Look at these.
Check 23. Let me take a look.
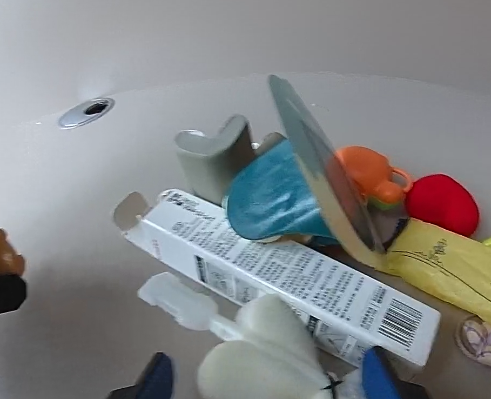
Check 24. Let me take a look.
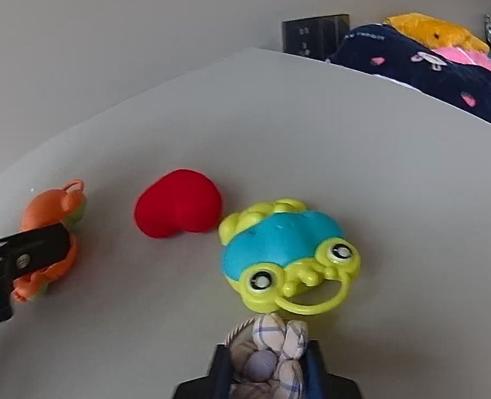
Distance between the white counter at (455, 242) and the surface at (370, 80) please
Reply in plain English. The estimated distance from the surface at (370, 80) to the white counter at (455, 242) is 0.24 metres.
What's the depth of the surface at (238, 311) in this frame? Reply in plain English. In camera coordinates, the surface at (238, 311) has a depth of 0.14 metres.
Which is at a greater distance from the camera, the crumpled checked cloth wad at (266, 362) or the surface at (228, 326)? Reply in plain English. Comparing the crumpled checked cloth wad at (266, 362) with the surface at (228, 326), the object at greater depth is the surface at (228, 326).
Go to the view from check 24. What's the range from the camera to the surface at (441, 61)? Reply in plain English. The surface at (441, 61) is at a depth of 0.40 metres.
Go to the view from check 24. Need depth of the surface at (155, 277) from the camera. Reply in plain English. The distance between the lens and the surface at (155, 277) is 0.16 metres.
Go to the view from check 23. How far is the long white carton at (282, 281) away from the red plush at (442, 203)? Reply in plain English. In the real scene, the long white carton at (282, 281) and the red plush at (442, 203) are separated by 0.11 metres, point to point.
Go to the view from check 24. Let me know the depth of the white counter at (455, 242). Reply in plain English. The z-distance from the camera to the white counter at (455, 242) is 0.16 metres.
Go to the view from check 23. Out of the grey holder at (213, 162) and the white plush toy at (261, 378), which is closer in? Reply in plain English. Of the grey holder at (213, 162) and the white plush toy at (261, 378), the one in front from the camera's view is the white plush toy.
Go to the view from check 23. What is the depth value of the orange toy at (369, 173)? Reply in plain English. The distance between the lens and the orange toy at (369, 173) is 0.18 metres.
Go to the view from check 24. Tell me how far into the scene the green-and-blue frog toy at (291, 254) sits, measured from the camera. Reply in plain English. The green-and-blue frog toy at (291, 254) lies at roughly 0.13 metres from the camera.
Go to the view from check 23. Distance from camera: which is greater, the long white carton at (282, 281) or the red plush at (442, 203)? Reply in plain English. Between the red plush at (442, 203) and the long white carton at (282, 281), the one that lies farther from the camera is the red plush.
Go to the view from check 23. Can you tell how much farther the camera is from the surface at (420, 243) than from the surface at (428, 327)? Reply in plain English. The distance from the camera to the surface at (420, 243) exceeds that to the surface at (428, 327) by 0.04 metres.
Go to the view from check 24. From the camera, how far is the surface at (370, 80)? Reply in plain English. Measured from the camera, the surface at (370, 80) is 0.34 metres away.
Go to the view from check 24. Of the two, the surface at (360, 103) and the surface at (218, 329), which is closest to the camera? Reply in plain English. Of the surface at (360, 103) and the surface at (218, 329), the shallower in depth is the surface at (218, 329).
